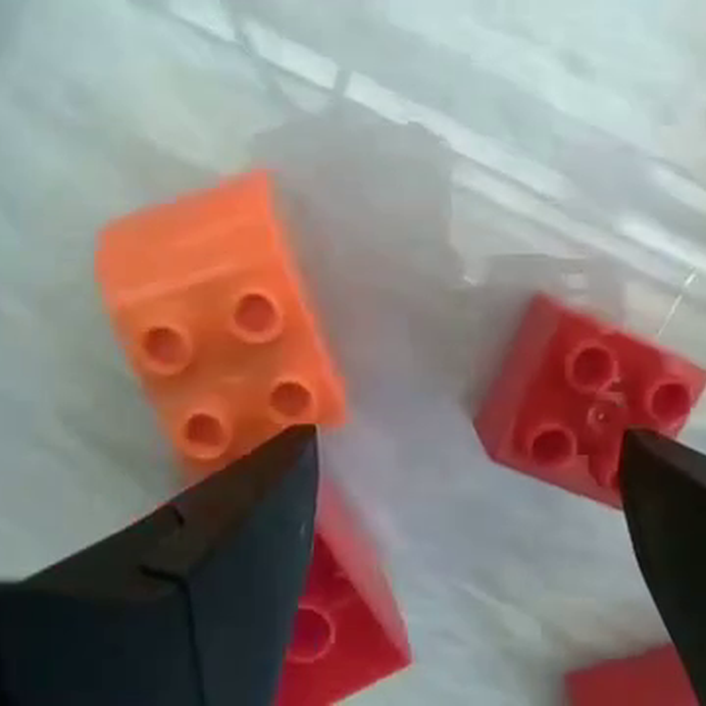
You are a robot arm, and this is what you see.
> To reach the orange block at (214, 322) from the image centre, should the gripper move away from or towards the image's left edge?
towards
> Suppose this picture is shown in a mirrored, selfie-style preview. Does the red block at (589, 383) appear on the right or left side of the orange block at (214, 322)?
left
